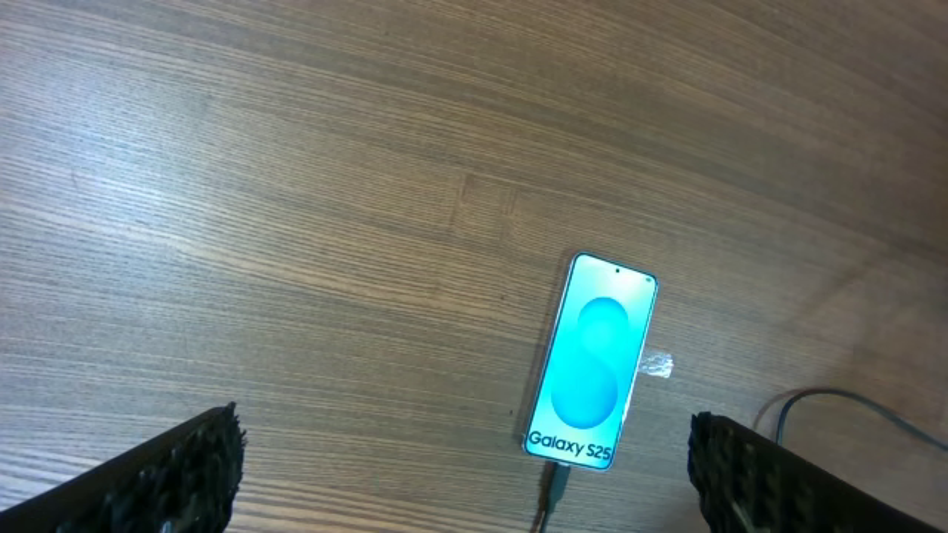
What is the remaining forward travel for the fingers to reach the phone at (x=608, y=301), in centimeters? Looks like 22.9 cm.
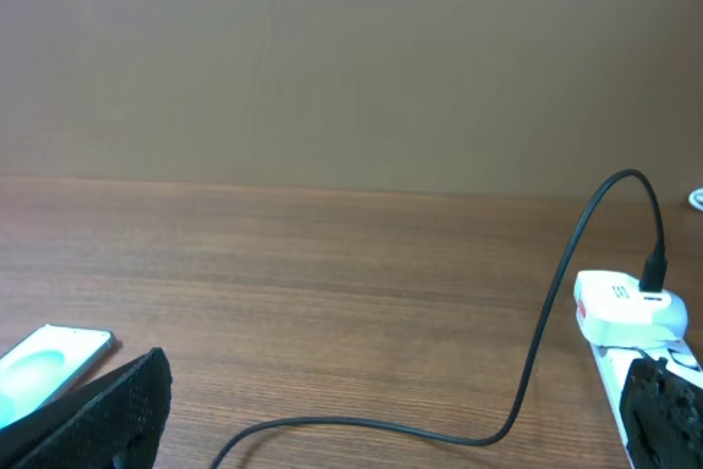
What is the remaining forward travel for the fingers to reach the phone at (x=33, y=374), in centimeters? Looks like 17.9 cm.
